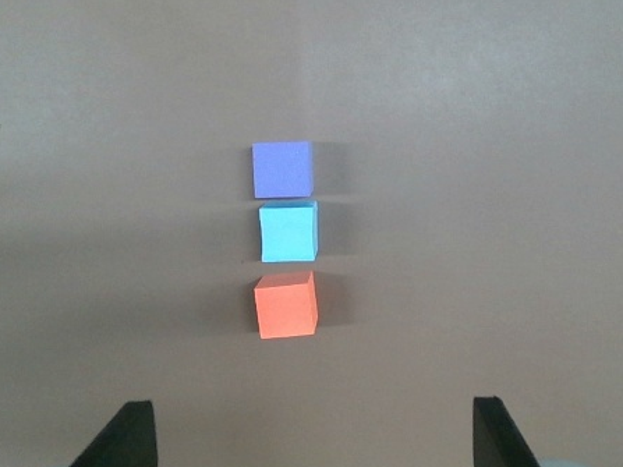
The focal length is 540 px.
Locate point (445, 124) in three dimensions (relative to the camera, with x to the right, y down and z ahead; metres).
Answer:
(0.158, -0.128, 0.621)

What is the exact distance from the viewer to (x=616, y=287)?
641mm

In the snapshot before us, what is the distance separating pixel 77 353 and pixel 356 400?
1.193 ft

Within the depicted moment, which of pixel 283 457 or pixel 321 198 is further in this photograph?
pixel 283 457

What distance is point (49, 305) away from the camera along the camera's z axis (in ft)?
2.33

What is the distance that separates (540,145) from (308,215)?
0.29 m

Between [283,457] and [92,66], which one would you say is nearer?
[92,66]

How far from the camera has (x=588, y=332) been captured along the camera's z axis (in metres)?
0.66

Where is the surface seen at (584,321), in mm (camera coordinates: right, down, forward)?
(341, 110, 653)

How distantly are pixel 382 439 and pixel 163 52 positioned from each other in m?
0.55

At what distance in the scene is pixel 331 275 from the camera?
67.1 centimetres

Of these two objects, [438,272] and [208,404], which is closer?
[438,272]

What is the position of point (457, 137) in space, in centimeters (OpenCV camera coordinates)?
(17.3, -11.4, 62.3)

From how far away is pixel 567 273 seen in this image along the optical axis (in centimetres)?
64.3

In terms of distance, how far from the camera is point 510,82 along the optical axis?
60.5 centimetres

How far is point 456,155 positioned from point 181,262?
0.36 metres

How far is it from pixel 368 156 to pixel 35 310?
0.46 m

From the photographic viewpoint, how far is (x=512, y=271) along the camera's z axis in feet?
2.13

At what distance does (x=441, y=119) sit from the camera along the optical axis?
621mm

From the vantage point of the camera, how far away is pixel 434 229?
64.8 centimetres

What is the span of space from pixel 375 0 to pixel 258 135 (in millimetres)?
206
